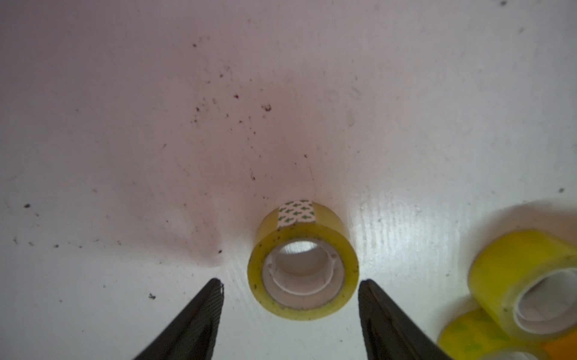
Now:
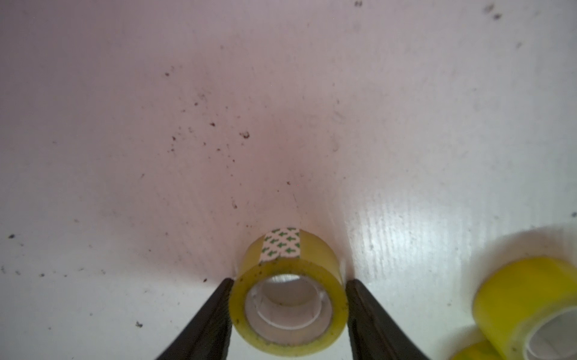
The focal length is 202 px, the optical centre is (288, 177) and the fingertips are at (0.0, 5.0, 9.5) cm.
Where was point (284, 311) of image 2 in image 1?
[296, 280]
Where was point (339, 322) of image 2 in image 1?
[350, 284]
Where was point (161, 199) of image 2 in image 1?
[181, 170]
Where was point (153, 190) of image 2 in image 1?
[174, 161]
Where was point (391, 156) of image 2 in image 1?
[402, 132]
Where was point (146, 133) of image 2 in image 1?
[170, 103]
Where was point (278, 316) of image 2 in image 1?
[292, 284]
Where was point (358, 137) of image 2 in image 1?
[373, 113]
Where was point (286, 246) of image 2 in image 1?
[301, 214]
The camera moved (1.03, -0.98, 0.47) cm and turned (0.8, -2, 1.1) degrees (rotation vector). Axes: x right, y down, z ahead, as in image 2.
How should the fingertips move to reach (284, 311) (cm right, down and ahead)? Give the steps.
In image 1: (296, 280)
Lens distortion: small
With the camera's turn undone = (296, 280) rotated by (-0.8, 2, -1.1) degrees = (305, 284)
Shift in y = 284 - 311 = -27 px
Pixels from centre = 284 - 177 = 107 px
Depth = (focal length * move down - pixels from centre * move ahead) / shift = (202 * (-0.98) - 107 * 0.47) / (-27) = (-197.96 - 50.29) / (-27) = -248.25 / (-27) = 9.2 cm
Right of the camera ≈ -0.2 cm
Down from the camera ≈ 5.7 cm
From the fingertips = (right, down, depth) - fingertips = (-0.2, 5.7, 9.2) - (0.0, 5.0, 9.5) = (-0.2, 0.7, -0.3) cm
Would closing now pinch that exact spot? yes
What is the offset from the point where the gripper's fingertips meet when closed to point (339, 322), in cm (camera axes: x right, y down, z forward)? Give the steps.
In image 1: (350, 284)
Lens distortion: small
With the camera's turn undone = (350, 284) rotated by (-0.8, 2, -1.1) degrees = (360, 288)
Shift in y = 288 - 322 = -34 px
Pixels from centre = 288 - 177 = 111 px
Depth = (focal length * move down - pixels from centre * move ahead) / shift = (202 * (-0.98) - 111 * 0.47) / (-34) = (-197.96 - 52.17) / (-34) = -250.13 / (-34) = 7.4 cm
Right of the camera ≈ 1.9 cm
Down from the camera ≈ 5.0 cm
From the fingertips = (right, down, depth) - fingertips = (1.9, 5.0, 7.4) - (0.0, 5.0, 9.5) = (1.9, 0.0, -2.1) cm
Would closing now pinch that exact spot? maybe
